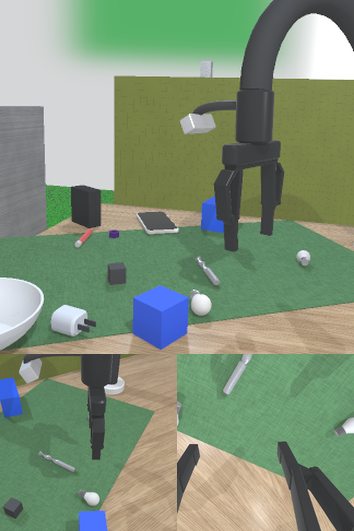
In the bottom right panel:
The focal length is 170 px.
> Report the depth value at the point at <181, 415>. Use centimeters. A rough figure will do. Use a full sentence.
The estimated depth of the point at <181, 415> from the camera is 22 cm.
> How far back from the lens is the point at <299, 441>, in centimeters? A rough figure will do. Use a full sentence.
From the viewpoint of this photo, the point at <299, 441> is 27 cm away.
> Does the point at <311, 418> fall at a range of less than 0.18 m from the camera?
no
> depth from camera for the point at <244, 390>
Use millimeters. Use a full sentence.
The point at <244, 390> has a depth from the camera of 216 mm.
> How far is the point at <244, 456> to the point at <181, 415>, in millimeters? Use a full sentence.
A straight line from the point at <244, 456> to the point at <181, 415> would be 116 mm long.
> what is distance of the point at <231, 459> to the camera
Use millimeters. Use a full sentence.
The estimated depth of the point at <231, 459> from the camera is 277 mm.
